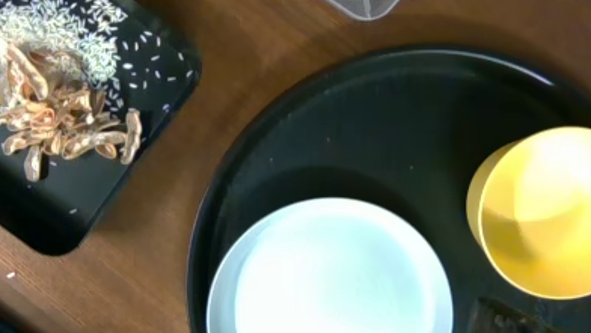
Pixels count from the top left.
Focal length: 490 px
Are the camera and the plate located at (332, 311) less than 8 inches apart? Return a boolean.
False
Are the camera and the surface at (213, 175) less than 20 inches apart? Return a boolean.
True
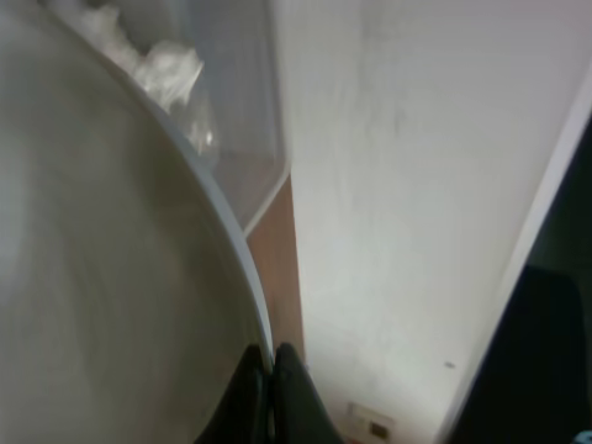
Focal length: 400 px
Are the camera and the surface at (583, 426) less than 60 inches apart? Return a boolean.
True
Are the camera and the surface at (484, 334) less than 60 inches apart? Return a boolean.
True
